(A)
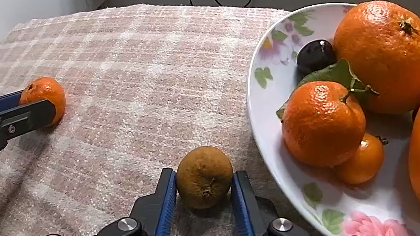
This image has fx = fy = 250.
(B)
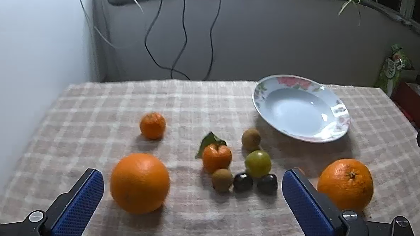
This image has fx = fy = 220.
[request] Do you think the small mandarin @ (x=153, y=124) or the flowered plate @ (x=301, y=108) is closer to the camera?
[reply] The small mandarin
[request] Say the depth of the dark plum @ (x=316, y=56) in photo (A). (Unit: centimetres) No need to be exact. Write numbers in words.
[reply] Thirteen centimetres
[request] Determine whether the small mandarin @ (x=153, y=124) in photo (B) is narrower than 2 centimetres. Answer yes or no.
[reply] No
